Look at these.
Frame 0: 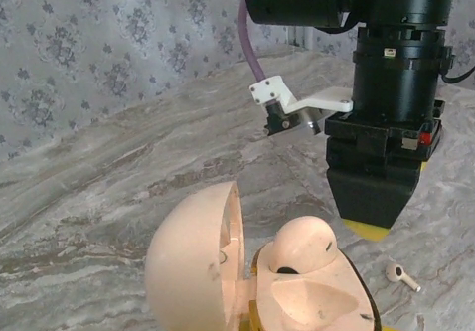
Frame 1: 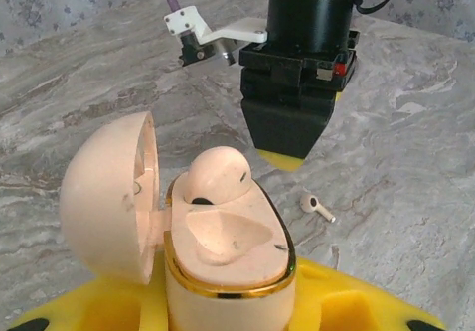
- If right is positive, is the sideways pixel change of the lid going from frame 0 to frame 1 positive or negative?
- negative
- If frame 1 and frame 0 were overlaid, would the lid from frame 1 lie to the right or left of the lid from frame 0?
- left
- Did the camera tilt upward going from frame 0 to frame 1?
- no
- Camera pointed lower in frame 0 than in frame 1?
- no
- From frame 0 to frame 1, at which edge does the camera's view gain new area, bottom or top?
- bottom
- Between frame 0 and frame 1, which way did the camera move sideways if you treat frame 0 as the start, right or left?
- right
